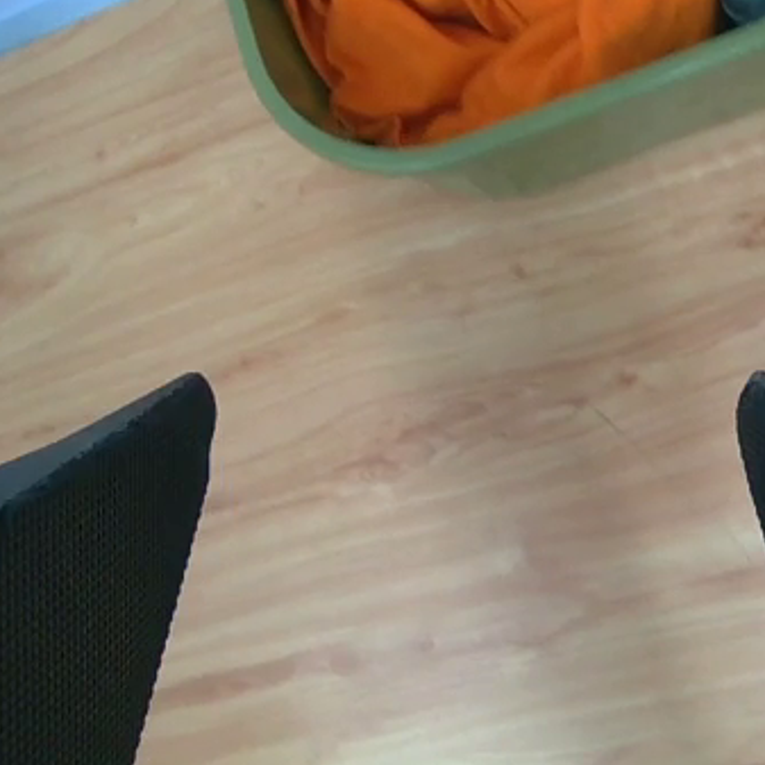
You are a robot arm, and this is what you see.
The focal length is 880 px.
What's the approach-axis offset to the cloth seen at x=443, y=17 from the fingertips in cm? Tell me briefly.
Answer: About 25.7 cm along the axis.
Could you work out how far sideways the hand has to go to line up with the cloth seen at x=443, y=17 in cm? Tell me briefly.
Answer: Estimate: 1.6 cm left.
